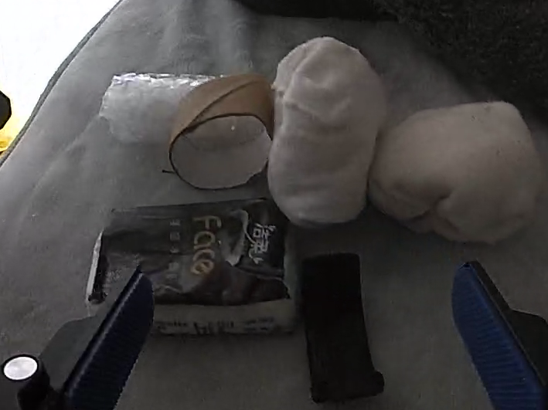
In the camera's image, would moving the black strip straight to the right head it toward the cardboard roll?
no
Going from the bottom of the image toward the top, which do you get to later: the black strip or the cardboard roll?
the cardboard roll
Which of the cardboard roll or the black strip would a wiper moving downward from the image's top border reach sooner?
the cardboard roll
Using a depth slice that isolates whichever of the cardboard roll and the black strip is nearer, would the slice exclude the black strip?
no
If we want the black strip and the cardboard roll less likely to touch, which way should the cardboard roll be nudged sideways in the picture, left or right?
left
